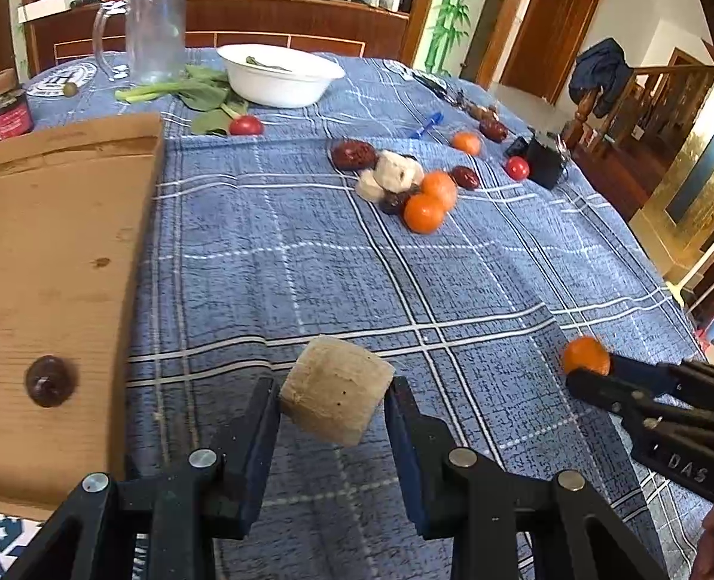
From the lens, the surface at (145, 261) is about 20.7 centimetres away.
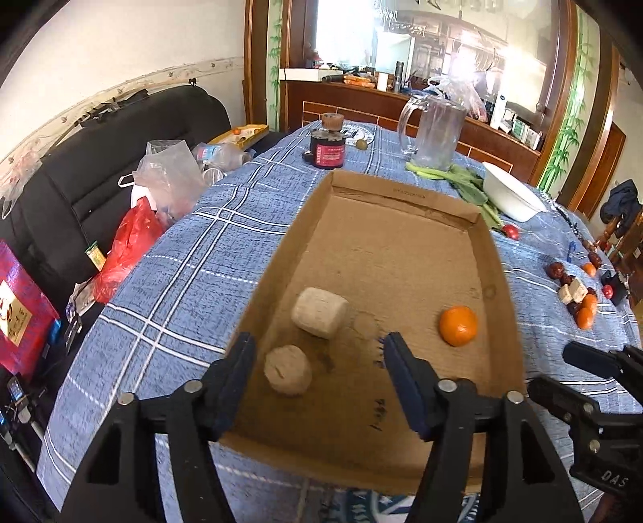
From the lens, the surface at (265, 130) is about 104.0 centimetres away.
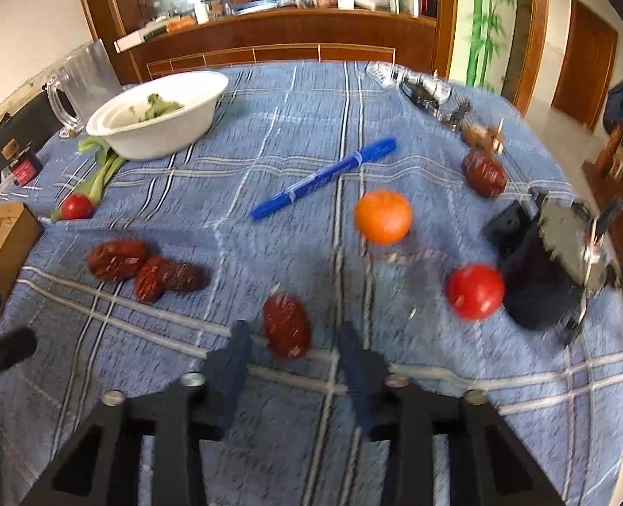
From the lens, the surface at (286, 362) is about 12.0 centimetres away.
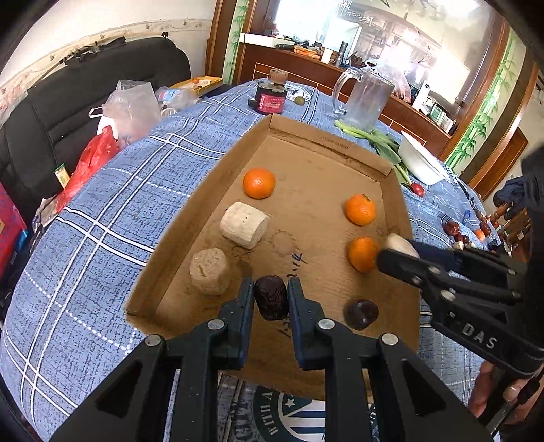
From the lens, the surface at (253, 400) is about 10.8 centimetres away.
